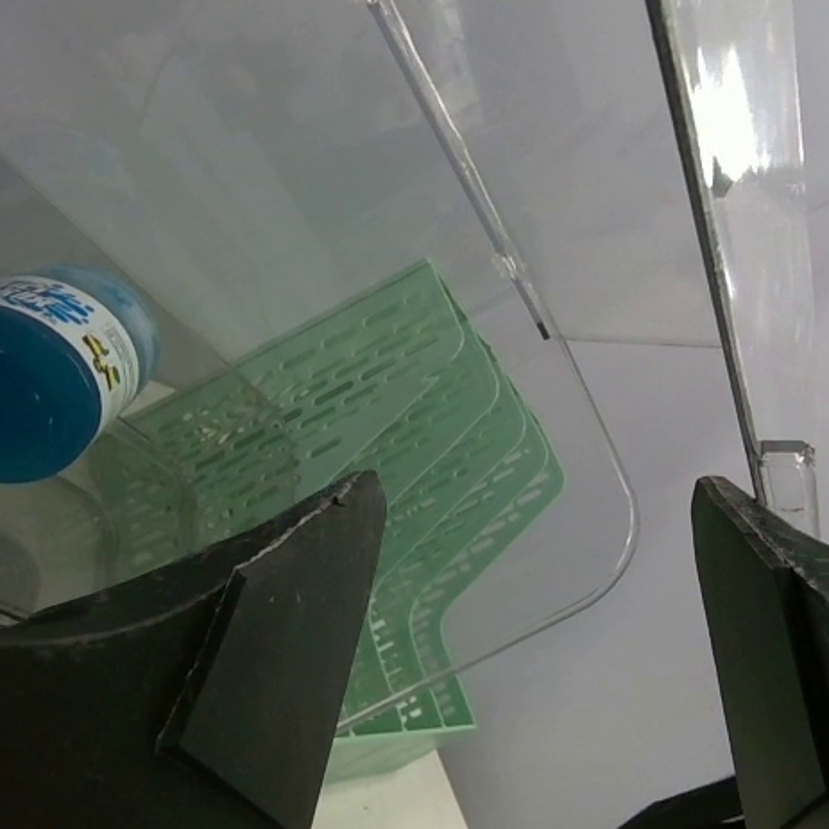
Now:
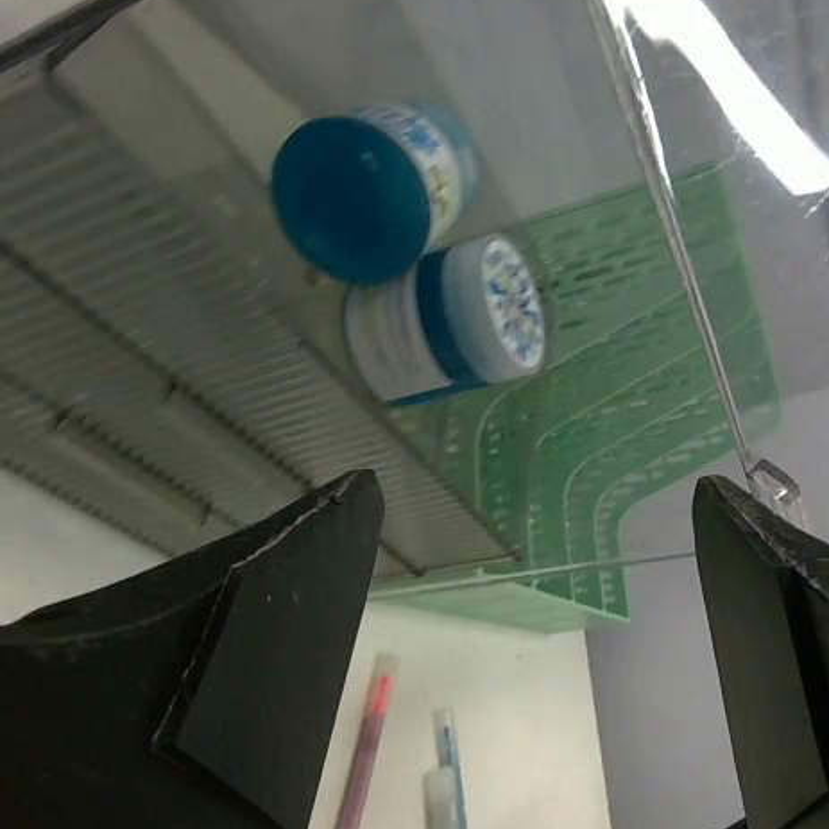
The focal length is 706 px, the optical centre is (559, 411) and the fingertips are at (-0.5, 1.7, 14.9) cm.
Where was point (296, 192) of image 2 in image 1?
out of view
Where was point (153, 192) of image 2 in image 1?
out of view
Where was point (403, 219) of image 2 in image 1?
[61, 400]
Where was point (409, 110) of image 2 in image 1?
[45, 281]
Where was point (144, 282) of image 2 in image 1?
out of view
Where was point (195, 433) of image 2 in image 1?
out of view
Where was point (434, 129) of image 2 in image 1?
[82, 295]
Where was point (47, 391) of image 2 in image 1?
out of view
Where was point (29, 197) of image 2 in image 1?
out of view
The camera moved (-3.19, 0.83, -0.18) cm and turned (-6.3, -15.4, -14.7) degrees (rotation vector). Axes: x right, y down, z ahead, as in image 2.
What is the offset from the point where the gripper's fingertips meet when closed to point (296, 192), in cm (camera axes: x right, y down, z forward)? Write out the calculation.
In image 1: out of view, so can't triangulate
Estimated depth ≈ 26.7 cm
Right of the camera = (x − centre x) × depth / focal length = (296 − 559) × 26.7 / 706 = -9.9 cm
Down from the camera = (y − centre y) × depth / focal length = (192 − 411) × 26.7 / 706 = -8.3 cm
Offset = (right, down, depth) − fingertips = (-9.9, -8.3, 26.7) − (-0.5, 1.7, 14.9) = (-9.4, -10.0, 11.8) cm
Would the fingertips close on that exact spot? no
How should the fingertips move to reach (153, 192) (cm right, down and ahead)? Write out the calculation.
In image 1: out of view, so can't triangulate
Estimated depth ≈ 16.6 cm
Right of the camera ≈ -9.7 cm
Down from the camera ≈ -5.2 cm
Offset = (right, down, depth) − fingertips = (-9.7, -5.2, 16.6) − (-0.5, 1.7, 14.9) = (-9.2, -6.9, 1.7) cm
Would the fingertips close on that exact spot? no
